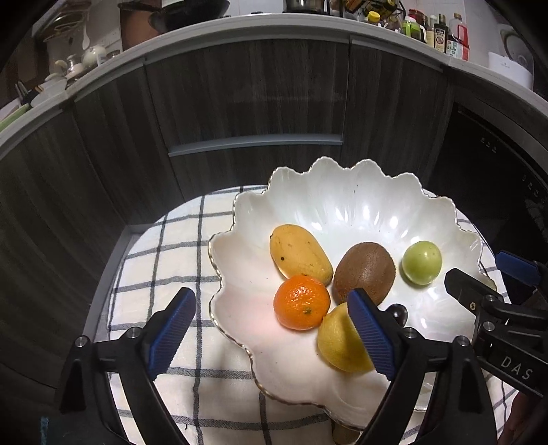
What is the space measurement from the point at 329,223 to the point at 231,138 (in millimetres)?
498

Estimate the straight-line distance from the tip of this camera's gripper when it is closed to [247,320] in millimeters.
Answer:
47

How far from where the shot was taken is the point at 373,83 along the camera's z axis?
0.459 m

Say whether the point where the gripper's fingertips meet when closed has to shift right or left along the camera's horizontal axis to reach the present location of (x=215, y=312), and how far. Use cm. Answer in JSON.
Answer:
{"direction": "left", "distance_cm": 3.8}

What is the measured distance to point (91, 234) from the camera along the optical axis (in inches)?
24.93

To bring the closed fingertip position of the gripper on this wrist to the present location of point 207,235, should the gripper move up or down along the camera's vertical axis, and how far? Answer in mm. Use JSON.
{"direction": "up", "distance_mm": 31}

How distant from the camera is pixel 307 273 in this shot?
0.618ft

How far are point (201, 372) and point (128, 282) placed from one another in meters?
0.152

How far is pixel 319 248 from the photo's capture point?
20.6cm

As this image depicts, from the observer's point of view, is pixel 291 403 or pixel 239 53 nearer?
pixel 291 403

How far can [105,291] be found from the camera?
694 mm

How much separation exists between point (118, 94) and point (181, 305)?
2.440ft

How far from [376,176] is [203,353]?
293 millimetres

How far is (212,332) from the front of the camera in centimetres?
18.6

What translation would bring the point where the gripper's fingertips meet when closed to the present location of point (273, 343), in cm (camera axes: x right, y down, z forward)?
(0.2, 5.6, 2.5)

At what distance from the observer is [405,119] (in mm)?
534

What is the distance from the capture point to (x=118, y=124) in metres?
0.513

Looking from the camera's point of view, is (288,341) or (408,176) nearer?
(288,341)

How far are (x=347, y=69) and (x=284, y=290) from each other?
61.7 centimetres

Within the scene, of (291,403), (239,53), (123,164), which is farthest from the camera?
(123,164)

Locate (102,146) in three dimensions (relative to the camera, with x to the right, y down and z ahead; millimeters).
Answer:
(-646, -328, 559)

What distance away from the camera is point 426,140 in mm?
575

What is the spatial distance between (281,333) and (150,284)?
166 millimetres

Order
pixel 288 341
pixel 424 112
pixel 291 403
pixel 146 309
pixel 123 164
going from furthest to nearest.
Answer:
pixel 123 164
pixel 424 112
pixel 146 309
pixel 288 341
pixel 291 403

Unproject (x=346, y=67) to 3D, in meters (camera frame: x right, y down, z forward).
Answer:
(0.214, -0.469, 0.435)

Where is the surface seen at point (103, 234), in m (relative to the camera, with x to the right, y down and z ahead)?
(-0.741, 0.007, 0.713)

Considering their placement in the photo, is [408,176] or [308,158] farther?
[308,158]
